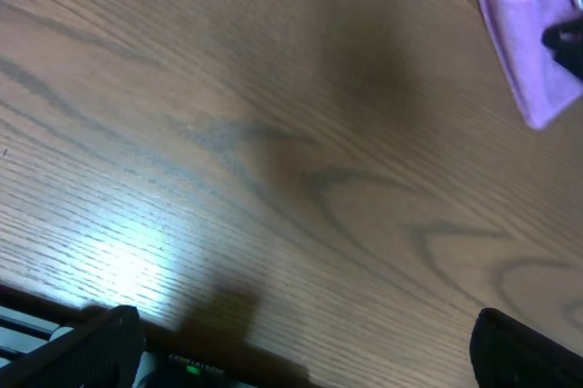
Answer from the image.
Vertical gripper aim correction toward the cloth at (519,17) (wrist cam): up
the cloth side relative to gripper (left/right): right
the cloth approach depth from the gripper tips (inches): 12.7
